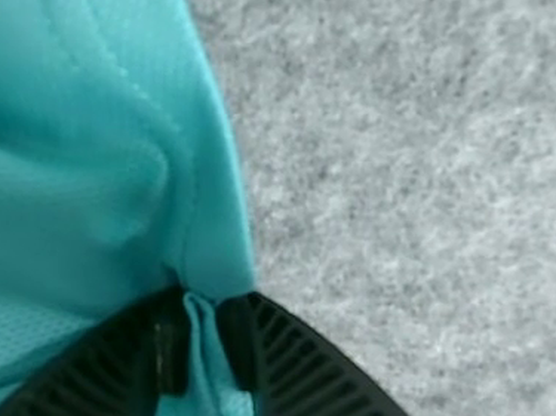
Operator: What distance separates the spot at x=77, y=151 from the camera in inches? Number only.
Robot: 5
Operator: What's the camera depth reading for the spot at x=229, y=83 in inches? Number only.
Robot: 6
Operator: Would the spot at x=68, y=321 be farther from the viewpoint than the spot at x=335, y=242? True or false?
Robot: False
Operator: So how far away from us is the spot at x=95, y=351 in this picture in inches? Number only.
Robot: 4
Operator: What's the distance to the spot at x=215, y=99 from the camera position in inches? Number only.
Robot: 5
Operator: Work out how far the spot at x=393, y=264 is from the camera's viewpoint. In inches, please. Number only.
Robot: 6
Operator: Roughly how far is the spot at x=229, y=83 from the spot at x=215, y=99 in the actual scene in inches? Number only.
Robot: 1
